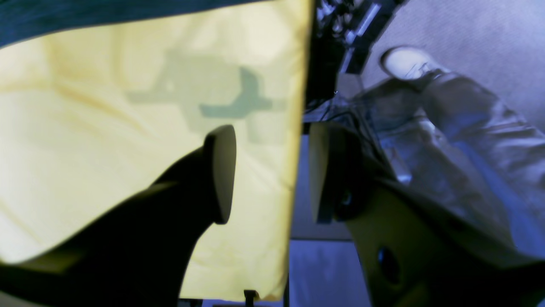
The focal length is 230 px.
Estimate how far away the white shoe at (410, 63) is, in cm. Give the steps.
Physical span ≈ 22.2 cm
Endpoints: (380, 63), (438, 63)
Span in the image = 438 − 380 = 58 px
Distance from the camera = focal length × physical span / span in the image = 230 × 22.2 / 58 = 88.0 cm
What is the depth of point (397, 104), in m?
1.006
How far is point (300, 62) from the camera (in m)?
0.153
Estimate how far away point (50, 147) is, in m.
0.204
